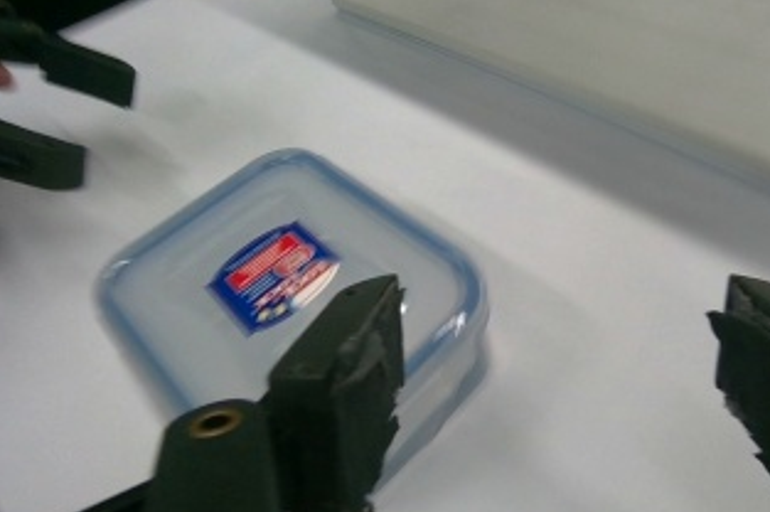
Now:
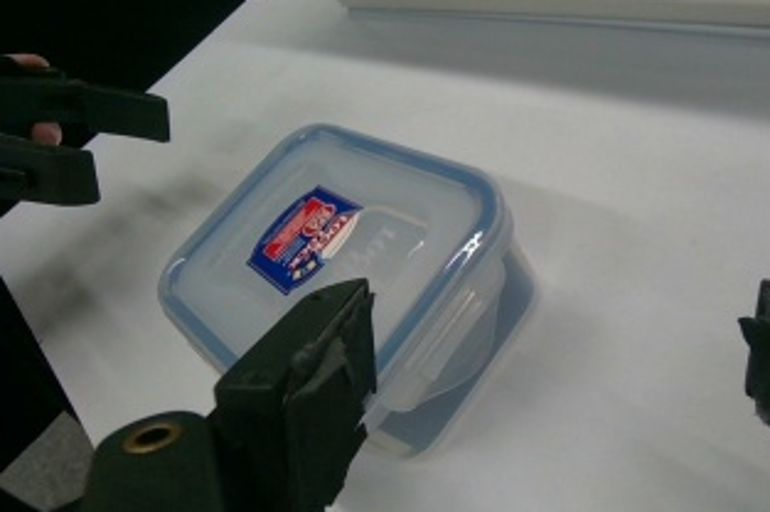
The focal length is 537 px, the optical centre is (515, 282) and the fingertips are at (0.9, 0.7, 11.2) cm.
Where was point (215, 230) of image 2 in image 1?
[170, 236]
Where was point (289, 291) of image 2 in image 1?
[251, 333]
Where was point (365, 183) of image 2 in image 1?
[348, 232]
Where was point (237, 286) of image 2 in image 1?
[192, 311]
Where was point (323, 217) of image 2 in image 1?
[298, 259]
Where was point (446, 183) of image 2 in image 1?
[433, 255]
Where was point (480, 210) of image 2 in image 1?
[465, 292]
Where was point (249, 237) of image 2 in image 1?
[211, 258]
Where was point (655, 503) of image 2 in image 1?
out of view
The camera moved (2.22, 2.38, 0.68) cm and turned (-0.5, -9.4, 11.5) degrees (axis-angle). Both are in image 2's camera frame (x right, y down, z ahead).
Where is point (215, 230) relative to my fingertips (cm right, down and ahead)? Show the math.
Match in image 1: (170, 236)
Lens distortion: small
Corrected for the turn = (170, 236) rotated by (0.5, 9.4, -11.5) degrees = (281, 291)
Disparity in x = 281 − 215 = 66 px
Pixels from centre = 281 − 515 = -234 px
Depth = (focal length × move right − pixels from centre × move ahead) ÷ disparity = (537 × 2.22 − (-234) × 0.68) ÷ 66 = (1192.14 − (-159.12)) ÷ 66 = 1351.26 ÷ 66 = 20.5 cm
Right of the camera = (x − centre x) × depth ÷ focal length = (215 − 515) × 20.5 ÷ 537 = -11.5 cm
Down from the camera = (y − centre y) × depth ÷ focal length = (230 − 282) × 20.5 ÷ 537 = -2.0 cm
Offset = (right, down, depth) − fingertips = (-11.5, -2.0, 20.5) − (0.9, 0.7, 11.2) = (-12.4, -2.7, 9.3) cm
Between the fingers? no
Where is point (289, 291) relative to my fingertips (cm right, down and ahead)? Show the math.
Match in image 1: (251, 333)
Lens distortion: small
Corrected for the turn = (251, 333) rotated by (0.5, 9.4, -11.5) degrees = (366, 365)
Disparity in x = 366 − 289 = 77 px
Pixels from centre = 366 − 515 = -149 px
Depth = (focal length × move right − pixels from centre × move ahead) ÷ disparity = (537 × 2.22 − (-149) × 0.68) ÷ 77 = (1192.14 − (-101.32)) ÷ 77 = 1293.46 ÷ 77 = 16.8 cm
Right of the camera = (x − centre x) × depth ÷ focal length = (289 − 515) × 16.8 ÷ 537 = -7.1 cm
Down from the camera = (y − centre y) × depth ÷ focal length = (291 − 282) × 16.8 ÷ 537 = 0.3 cm
Offset = (right, down, depth) − fingertips = (-7.1, 0.3, 16.8) − (0.9, 0.7, 11.2) = (-8.0, -0.4, 5.6) cm
Between the fingers? no
